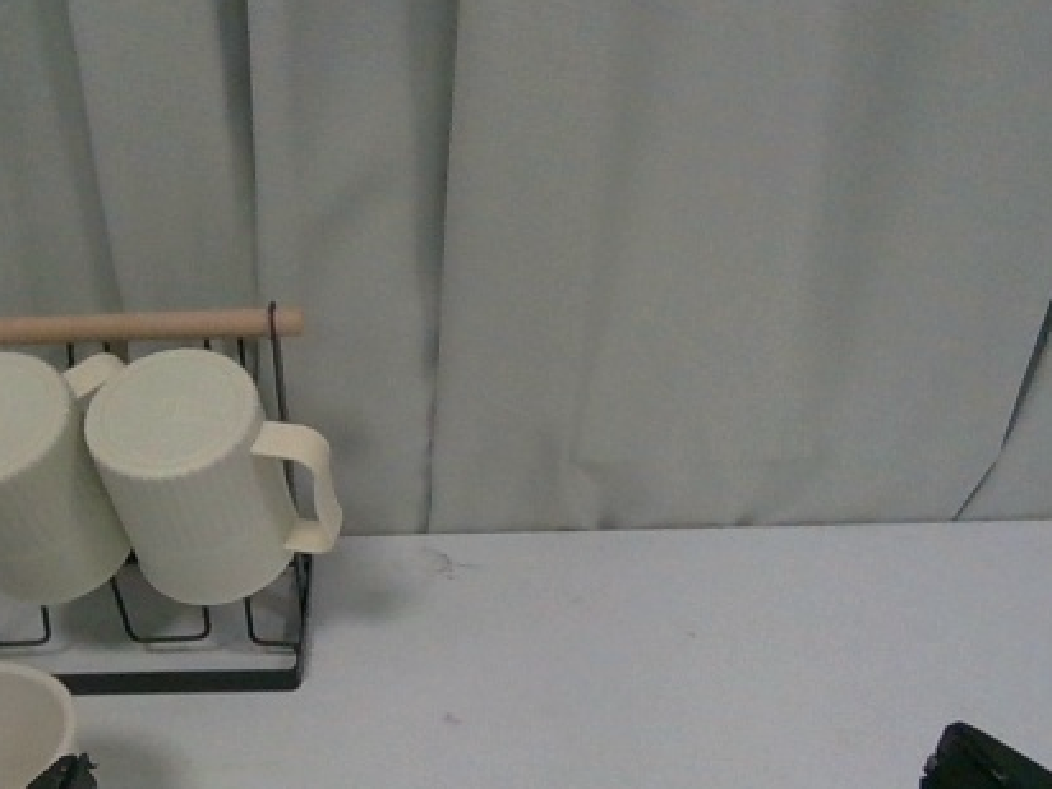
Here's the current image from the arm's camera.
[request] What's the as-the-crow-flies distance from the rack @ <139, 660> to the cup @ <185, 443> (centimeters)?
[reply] 15.9
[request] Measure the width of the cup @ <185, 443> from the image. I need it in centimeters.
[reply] 8.9
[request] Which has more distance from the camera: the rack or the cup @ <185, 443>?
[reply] rack
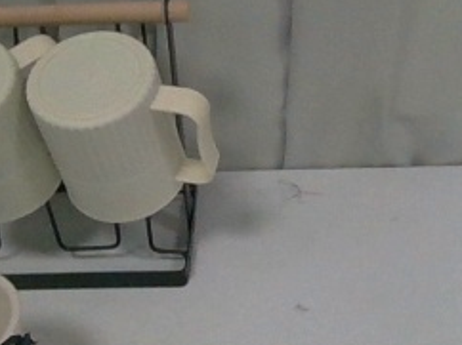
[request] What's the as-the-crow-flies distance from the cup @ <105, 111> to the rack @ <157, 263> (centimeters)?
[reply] 15.2
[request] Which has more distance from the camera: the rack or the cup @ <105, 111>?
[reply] rack
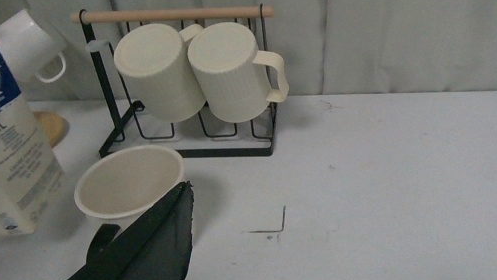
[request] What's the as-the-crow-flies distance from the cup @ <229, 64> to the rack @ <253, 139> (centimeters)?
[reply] 15.2
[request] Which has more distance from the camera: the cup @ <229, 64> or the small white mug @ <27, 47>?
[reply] small white mug
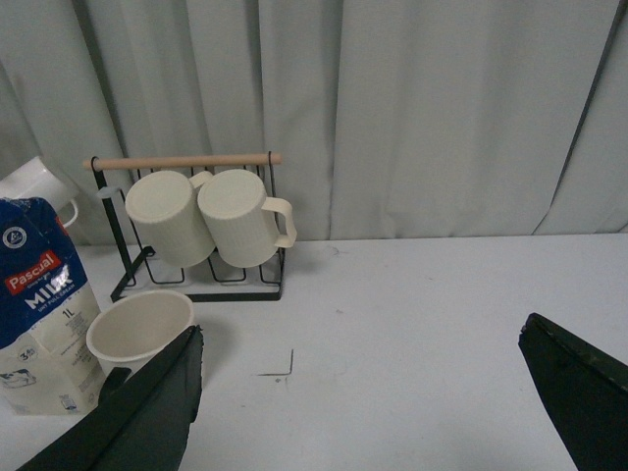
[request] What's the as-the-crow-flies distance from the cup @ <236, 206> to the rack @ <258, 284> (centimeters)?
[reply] 15.2
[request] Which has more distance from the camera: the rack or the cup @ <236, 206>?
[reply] rack
